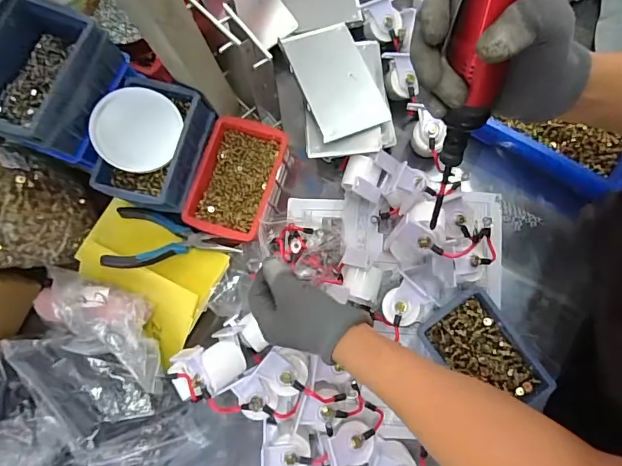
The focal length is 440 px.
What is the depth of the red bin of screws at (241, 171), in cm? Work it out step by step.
Opposite edges: (257, 121), (213, 237)
Real size ~ 16.1 cm
Size in pixels = sqrt((257 - 213)**2 + (237 - 121)**2) = 124 px
Distance from the camera = focal length * real size / size in pixels = 440 * 16.1 / 124 = 57.1 cm
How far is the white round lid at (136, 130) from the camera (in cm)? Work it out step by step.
Opposite edges: (88, 129), (183, 129)
Real size ~ 11.1 cm
Size in pixels = 183 - 88 = 95 px
Distance from the camera = focal length * real size / size in pixels = 440 * 11.1 / 95 = 51.4 cm
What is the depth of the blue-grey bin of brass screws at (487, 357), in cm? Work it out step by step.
Opposite edges: (453, 299), (541, 409)
Real size ~ 16.6 cm
Size in pixels = sqrt((541 - 453)**2 + (409 - 299)**2) = 141 px
Distance from the camera = focal length * real size / size in pixels = 440 * 16.6 / 141 = 51.8 cm
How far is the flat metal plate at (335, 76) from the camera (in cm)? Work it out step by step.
Opposite edges: (314, 30), (359, 134)
Real size ~ 14.2 cm
Size in pixels = sqrt((359 - 314)**2 + (134 - 30)**2) = 113 px
Distance from the camera = focal length * real size / size in pixels = 440 * 14.2 / 113 = 55.3 cm
